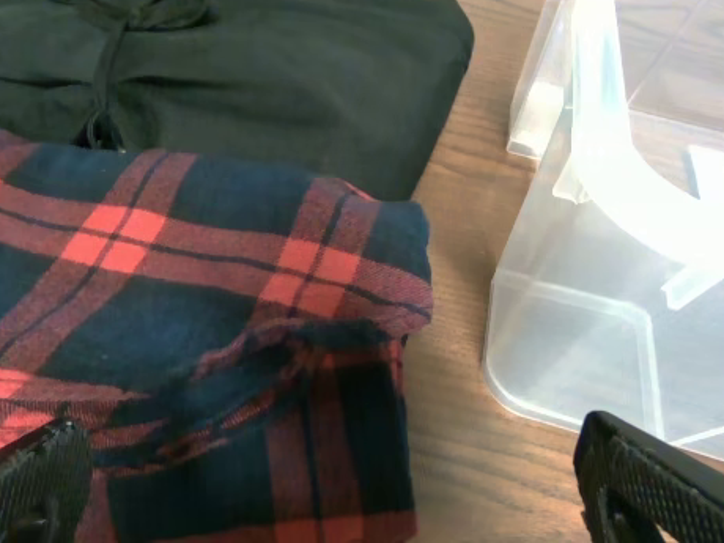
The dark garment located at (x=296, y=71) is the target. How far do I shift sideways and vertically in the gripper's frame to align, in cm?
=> Left by 1.2 cm; up by 4.4 cm.
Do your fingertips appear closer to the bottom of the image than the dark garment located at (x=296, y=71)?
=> Yes.
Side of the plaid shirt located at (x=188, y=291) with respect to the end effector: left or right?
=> Left.
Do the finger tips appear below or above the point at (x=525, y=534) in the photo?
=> Above.
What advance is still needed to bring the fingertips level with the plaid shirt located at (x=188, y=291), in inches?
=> 3.5 in.
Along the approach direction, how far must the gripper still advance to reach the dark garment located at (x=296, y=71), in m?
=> 0.204 m.
